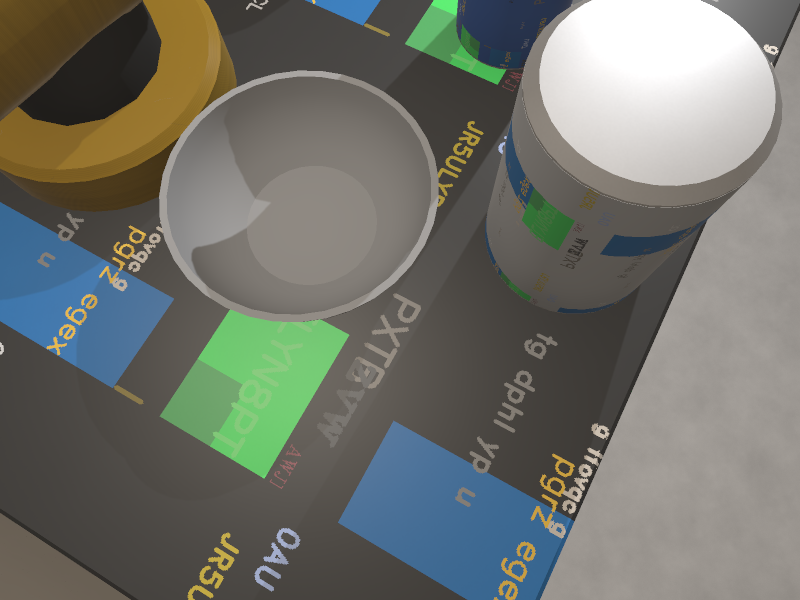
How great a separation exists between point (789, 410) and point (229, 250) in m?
0.951

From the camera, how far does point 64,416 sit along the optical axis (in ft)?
0.859

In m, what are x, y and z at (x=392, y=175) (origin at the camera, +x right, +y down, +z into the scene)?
(-0.003, -0.055, 0.278)

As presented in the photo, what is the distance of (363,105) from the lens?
0.890 ft

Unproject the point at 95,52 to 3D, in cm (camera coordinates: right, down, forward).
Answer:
(-11.6, -9.4, 23.8)

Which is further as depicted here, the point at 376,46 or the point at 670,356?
the point at 670,356

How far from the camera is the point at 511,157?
0.676 ft

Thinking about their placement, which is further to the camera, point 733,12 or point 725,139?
point 733,12

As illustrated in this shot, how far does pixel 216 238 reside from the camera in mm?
270

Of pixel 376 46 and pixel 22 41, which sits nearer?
pixel 22 41

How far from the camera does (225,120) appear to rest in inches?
10.62

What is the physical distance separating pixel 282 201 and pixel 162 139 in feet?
0.184

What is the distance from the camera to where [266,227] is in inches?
11.12

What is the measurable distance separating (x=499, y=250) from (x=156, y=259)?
153 millimetres

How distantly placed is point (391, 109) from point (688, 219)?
0.132m

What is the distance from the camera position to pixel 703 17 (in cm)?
18.4

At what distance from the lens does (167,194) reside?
0.823 ft
